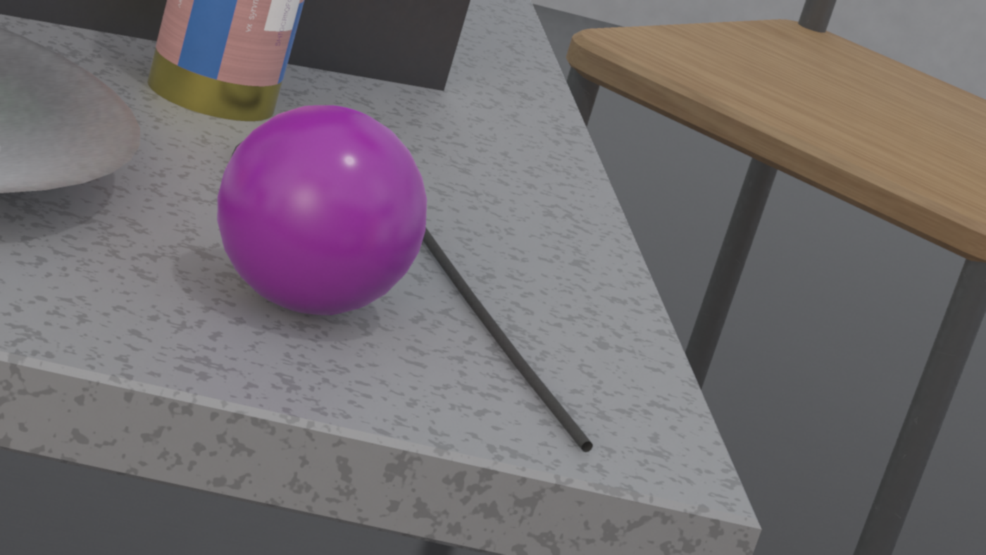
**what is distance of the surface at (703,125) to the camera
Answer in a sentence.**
Seen from the camera, the surface at (703,125) lies at a depth of 185.6 cm.

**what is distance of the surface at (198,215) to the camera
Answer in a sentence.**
Seen from the camera, the surface at (198,215) lies at a depth of 80.6 cm.

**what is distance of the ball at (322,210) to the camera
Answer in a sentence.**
Seen from the camera, the ball at (322,210) lies at a depth of 71.0 cm.

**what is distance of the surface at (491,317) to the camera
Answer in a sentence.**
Seen from the camera, the surface at (491,317) lies at a depth of 78.4 cm.

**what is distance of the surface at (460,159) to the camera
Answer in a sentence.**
Seen from the camera, the surface at (460,159) lies at a depth of 95.6 cm.

